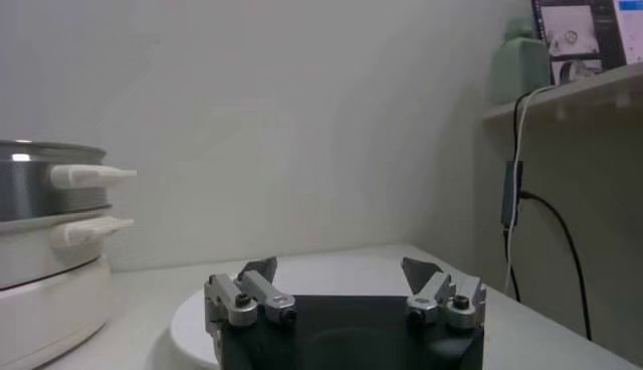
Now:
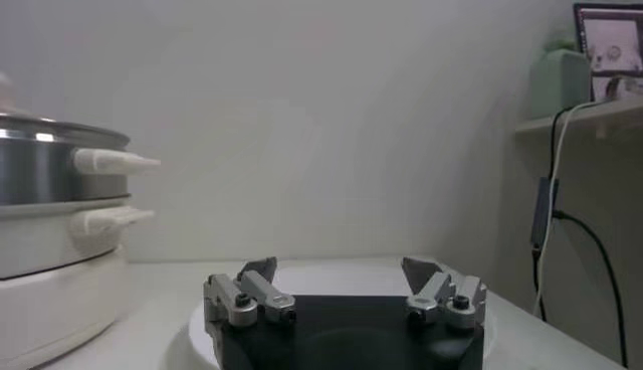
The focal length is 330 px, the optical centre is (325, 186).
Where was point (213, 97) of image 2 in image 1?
[187, 105]
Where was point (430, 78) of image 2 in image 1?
[397, 73]
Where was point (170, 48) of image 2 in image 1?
[141, 61]
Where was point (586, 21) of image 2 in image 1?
[543, 8]
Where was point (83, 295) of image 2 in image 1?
[69, 302]
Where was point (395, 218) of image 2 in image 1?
[373, 210]
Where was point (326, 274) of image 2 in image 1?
[307, 268]
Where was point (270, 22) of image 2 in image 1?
[238, 29]
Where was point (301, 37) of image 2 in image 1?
[269, 41]
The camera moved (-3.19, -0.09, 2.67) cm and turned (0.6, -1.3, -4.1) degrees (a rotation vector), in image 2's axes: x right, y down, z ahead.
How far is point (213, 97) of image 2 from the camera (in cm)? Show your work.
Match in image 1: (187, 105)
Lens distortion: small
With the camera's turn undone = (187, 105) rotated by (-0.6, 1.3, 4.1) degrees = (202, 100)
Disparity in x = 202 - 213 = -11 px
Pixels from centre = 202 - 325 = -123 px
Depth = (focal length · move right - pixels from centre · move ahead) / disparity = (330 · (-3.19) - (-123) · 2.67) / (-11) = (-1052.7 - (-328.41)) / (-11) = -724.29 / (-11) = 65.8 cm
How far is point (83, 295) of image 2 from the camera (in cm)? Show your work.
Match in image 1: (69, 302)
Lens distortion: small
With the camera's turn undone = (69, 302) rotated by (-0.6, 1.3, 4.1) degrees = (72, 286)
Disparity in x = 72 - 83 = -11 px
Pixels from centre = 72 - 325 = -253 px
Depth = (focal length · move right - pixels from centre · move ahead) / disparity = (330 · (-3.19) - (-253) · 2.67) / (-11) = (-1052.7 - (-675.51)) / (-11) = -377.19 / (-11) = 34.3 cm
